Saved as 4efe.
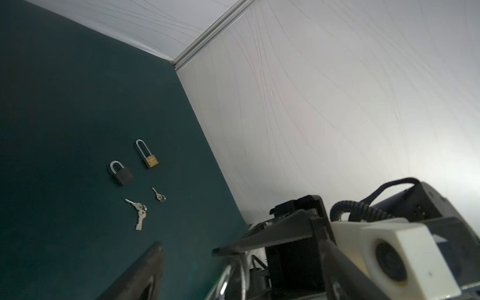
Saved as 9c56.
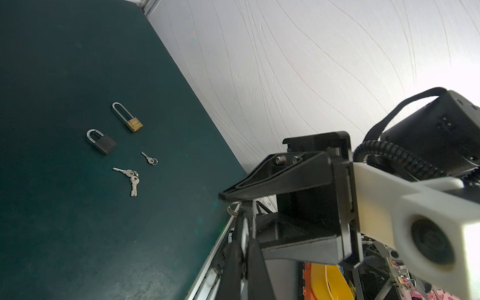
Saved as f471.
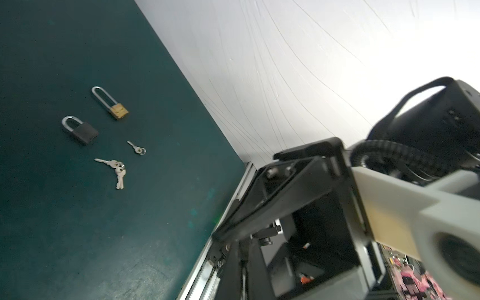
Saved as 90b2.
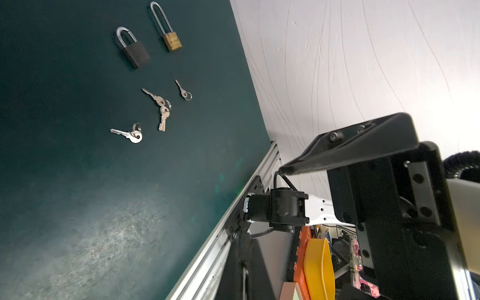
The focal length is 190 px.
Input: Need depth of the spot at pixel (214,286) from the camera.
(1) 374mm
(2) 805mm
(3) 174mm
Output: (1) 374mm
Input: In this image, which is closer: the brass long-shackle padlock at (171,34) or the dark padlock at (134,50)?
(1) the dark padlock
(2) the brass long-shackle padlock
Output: (1) the dark padlock
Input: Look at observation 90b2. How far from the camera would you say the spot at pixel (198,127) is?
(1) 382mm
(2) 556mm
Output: (1) 382mm
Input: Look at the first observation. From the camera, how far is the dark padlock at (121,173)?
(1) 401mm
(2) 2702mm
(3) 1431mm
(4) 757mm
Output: (1) 401mm
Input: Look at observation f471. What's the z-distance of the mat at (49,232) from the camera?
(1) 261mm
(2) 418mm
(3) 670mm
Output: (1) 261mm
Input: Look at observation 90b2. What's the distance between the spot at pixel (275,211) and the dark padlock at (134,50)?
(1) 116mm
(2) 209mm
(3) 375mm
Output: (3) 375mm
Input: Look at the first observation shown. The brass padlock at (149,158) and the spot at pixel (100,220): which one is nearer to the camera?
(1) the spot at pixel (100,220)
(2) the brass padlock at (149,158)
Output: (1) the spot at pixel (100,220)
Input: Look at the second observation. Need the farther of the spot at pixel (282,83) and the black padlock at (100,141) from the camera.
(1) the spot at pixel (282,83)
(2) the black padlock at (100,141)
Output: (1) the spot at pixel (282,83)
